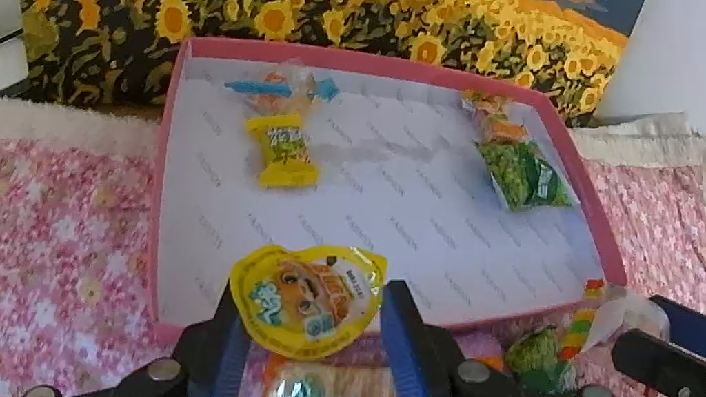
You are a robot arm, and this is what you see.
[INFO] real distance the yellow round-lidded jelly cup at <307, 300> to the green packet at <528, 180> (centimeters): 20.0
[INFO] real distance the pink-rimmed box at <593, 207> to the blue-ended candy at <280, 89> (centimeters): 23.1
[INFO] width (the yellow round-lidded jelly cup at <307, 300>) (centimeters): 4.0
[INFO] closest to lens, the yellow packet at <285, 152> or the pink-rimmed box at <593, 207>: yellow packet
